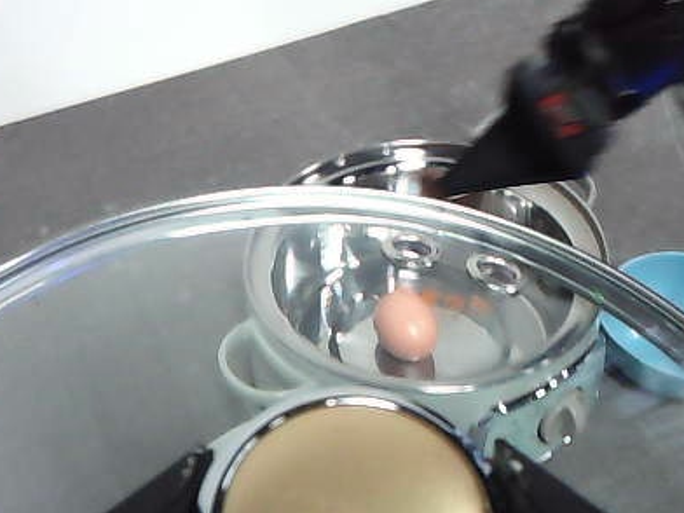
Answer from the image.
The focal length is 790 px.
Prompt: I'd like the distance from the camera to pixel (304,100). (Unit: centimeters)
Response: It's about 89.5 cm away.

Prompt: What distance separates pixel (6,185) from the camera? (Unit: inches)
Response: Looks like 32.2 in.

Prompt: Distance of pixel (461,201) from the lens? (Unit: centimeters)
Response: Pixel (461,201) sits about 51.0 cm away.

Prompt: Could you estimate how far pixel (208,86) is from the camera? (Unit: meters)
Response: 0.930 m or so.

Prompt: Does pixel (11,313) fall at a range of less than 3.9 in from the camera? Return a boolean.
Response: false

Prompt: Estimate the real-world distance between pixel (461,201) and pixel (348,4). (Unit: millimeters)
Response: About 575 mm apart.

